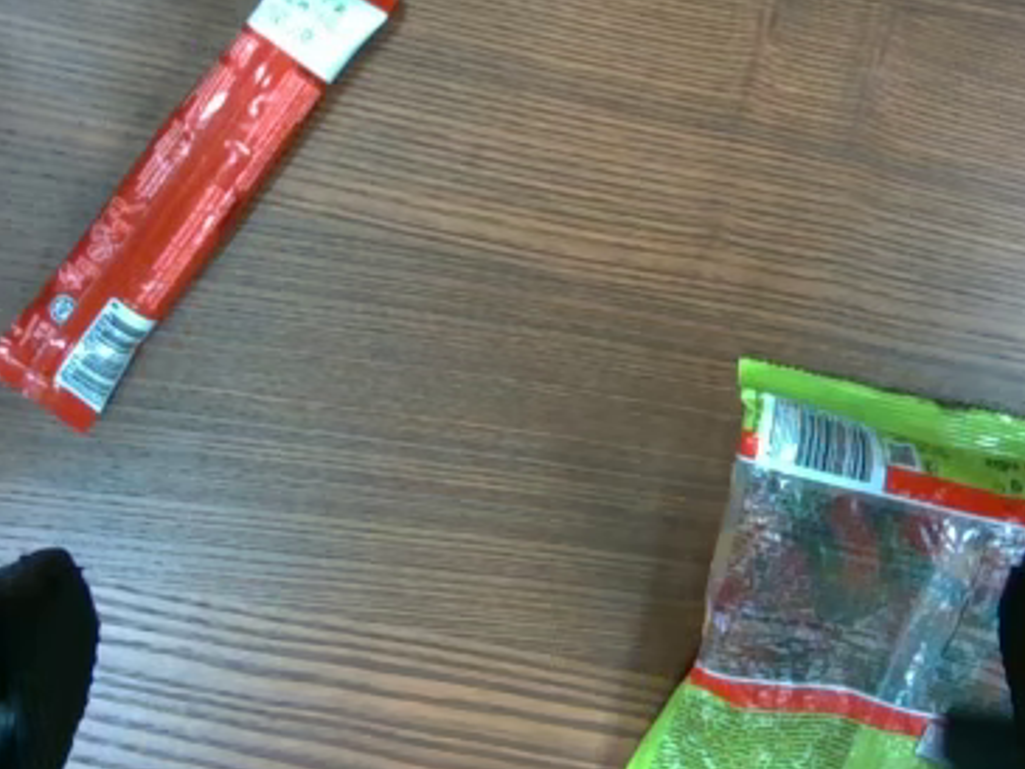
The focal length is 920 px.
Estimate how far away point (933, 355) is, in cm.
28.9
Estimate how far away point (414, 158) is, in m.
0.265
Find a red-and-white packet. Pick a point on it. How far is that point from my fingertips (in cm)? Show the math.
Where the fingertips would meet: pixel (543, 599), depth: about 9.5 cm
Red-and-white packet: pixel (60, 357), depth: about 25.4 cm
Ahead = object depth - fingertip depth = 25.4 - 9.5 = 15.9 cm
Right of the fingertips: about -13.7 cm
Down from the fingertips: about -1.1 cm
Distance = sqrt(ahead^2 + right^2 + down^2) = sqrt(15.9^2 + (-13.7)^2 + (-1.1)^2) = 21.0 cm
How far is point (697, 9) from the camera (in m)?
0.269
